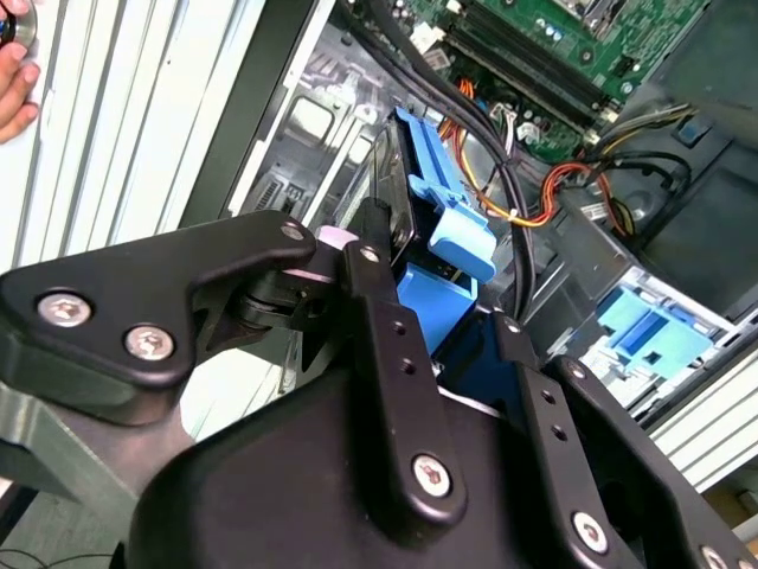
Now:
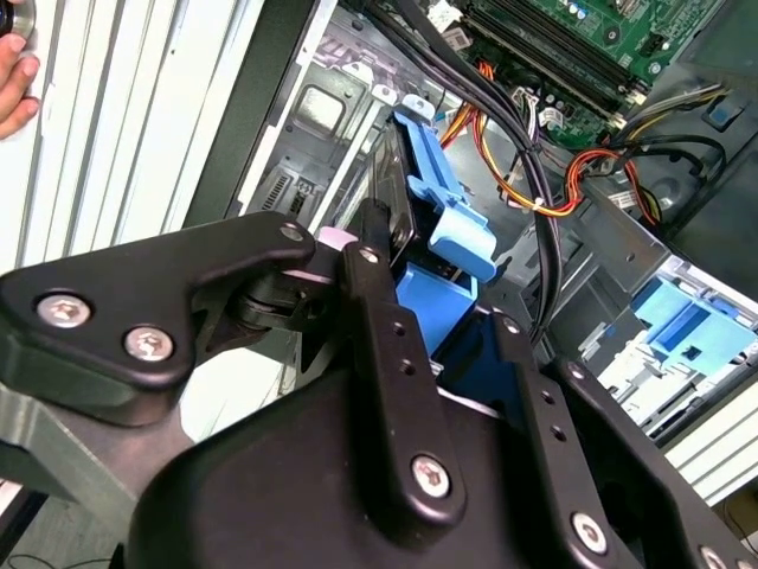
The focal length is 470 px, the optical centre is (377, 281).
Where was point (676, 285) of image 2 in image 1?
[637, 294]
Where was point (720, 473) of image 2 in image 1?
[693, 472]
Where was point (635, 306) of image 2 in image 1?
[599, 313]
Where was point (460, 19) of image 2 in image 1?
[442, 38]
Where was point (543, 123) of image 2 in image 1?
[521, 137]
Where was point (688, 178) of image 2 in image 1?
[660, 191]
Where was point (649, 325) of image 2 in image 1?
[612, 331]
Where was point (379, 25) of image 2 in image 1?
[365, 45]
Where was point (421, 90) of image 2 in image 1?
[406, 103]
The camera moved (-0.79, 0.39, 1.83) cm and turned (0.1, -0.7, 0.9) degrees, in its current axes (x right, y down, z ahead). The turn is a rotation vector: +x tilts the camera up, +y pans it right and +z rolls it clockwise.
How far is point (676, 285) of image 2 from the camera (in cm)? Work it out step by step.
Same point in image 1: (637, 294)
Lens distortion: small
Without the rotation = (637, 294) rotated by (-0.1, 0.7, -0.9) degrees = (645, 291)
Shift in x = 645 − 676 = -31 px
Pixels from centre = 645 − 377 = 268 px
Depth = (focal length × move right − pixels from centre × move ahead) ÷ shift = (470 × (-0.79) − 268 × 1.83) ÷ (-31) = (-371.3 − 490.44) ÷ (-31) = -861.74 ÷ (-31) = 27.8 cm
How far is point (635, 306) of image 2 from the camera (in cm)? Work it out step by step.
Same point in image 1: (599, 313)
Lens distortion: small
Without the rotation = (599, 313) rotated by (-0.1, 0.7, -0.9) degrees = (607, 310)
Shift in x = 607 − 635 = -28 px
Pixels from centre = 607 − 377 = 230 px
Depth = (focal length × move right − pixels from centre × move ahead) ÷ shift = (470 × (-0.79) − 230 × 1.83) ÷ (-28) = (-371.3 − 420.9) ÷ (-28) = -792.2 ÷ (-28) = 28.3 cm
